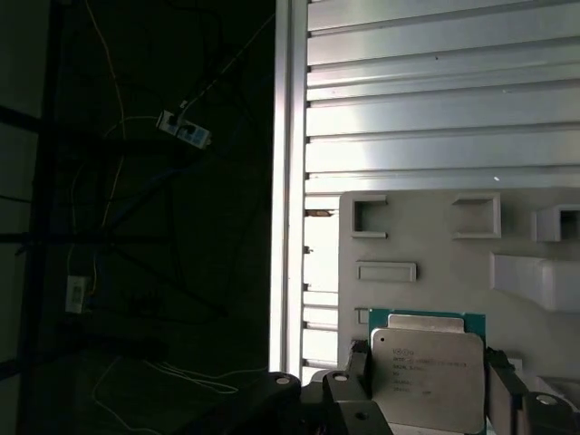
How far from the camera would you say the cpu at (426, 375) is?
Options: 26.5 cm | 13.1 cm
13.1 cm
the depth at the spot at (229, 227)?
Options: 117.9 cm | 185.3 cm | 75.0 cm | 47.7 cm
117.9 cm
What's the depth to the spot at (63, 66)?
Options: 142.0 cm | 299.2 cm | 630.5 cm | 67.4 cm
142.0 cm
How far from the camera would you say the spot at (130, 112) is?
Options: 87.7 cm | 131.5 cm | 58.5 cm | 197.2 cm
131.5 cm
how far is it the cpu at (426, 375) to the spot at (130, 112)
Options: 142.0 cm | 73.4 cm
142.0 cm
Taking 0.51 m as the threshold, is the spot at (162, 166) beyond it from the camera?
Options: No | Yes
Yes
